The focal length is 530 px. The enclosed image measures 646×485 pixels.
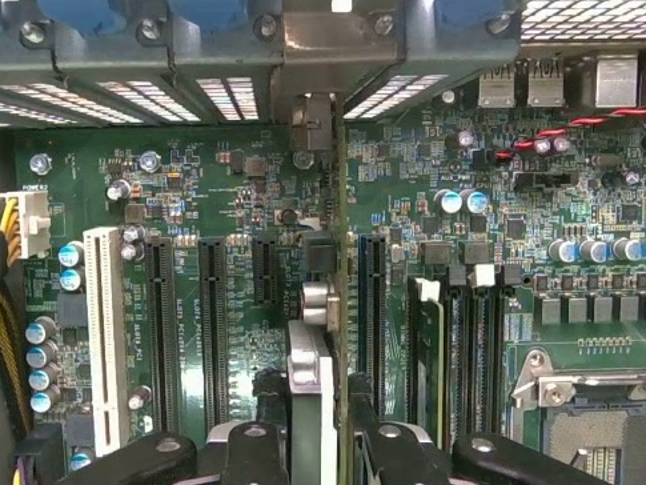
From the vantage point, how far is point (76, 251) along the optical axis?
0.623 feet

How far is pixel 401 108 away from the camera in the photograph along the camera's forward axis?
0.17m

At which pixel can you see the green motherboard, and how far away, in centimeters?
(217,180), 19.9 centimeters

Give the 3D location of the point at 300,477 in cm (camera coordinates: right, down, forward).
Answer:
(-0.6, 5.8, 13.2)

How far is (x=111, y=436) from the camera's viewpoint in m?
0.19

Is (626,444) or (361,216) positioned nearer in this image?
(361,216)

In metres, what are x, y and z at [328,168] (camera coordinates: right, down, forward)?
(0.002, -0.028, 0.200)

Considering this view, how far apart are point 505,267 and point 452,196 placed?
0.03 metres

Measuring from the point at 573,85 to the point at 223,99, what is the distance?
5.09 inches

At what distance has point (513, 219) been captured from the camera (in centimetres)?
21.1

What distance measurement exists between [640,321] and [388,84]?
167mm

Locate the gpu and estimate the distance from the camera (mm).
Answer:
(312, 367), 135 mm

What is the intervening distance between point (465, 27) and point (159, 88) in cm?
6.5

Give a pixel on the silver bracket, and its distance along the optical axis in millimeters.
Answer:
(317,40), 92 millimeters

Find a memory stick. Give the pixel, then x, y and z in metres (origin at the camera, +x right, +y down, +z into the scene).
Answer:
(428, 348), at (0.039, 0.040, 0.202)

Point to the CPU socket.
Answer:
(604, 425)

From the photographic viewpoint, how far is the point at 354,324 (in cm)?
20.8

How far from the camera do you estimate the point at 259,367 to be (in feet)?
0.69

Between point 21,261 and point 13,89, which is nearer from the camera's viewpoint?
point 13,89

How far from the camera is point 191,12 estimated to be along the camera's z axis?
0.08 meters

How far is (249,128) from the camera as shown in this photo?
0.20 m

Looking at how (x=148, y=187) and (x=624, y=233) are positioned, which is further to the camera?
(x=624, y=233)
